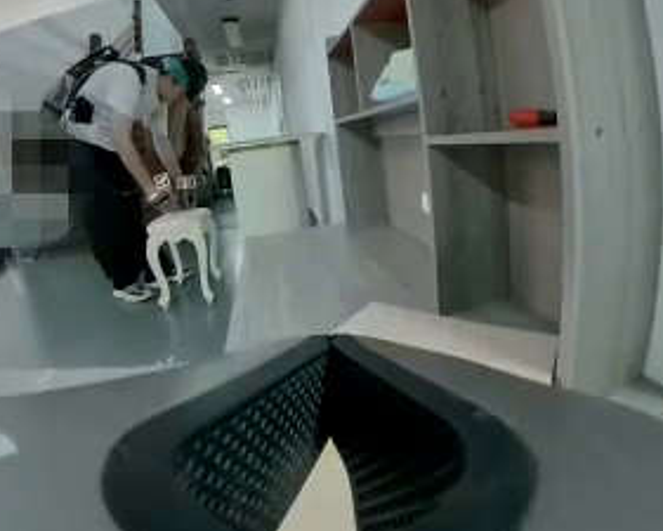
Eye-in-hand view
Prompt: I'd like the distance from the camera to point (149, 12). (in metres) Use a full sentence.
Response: From where the picture was taken, point (149, 12) is about 4.147 metres away.

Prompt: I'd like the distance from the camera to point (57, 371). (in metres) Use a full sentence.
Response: From where the picture was taken, point (57, 371) is about 1.218 metres away.

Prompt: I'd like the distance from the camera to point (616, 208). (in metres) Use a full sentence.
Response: From where the picture was taken, point (616, 208) is about 0.253 metres away.

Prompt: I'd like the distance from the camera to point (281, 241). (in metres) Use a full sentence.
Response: From where the picture was taken, point (281, 241) is about 1.067 metres away.

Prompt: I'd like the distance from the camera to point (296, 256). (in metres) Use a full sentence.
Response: From where the picture was taken, point (296, 256) is about 0.922 metres away.

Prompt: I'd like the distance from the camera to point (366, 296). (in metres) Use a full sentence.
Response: From where the picture was taken, point (366, 296) is about 0.660 metres away.

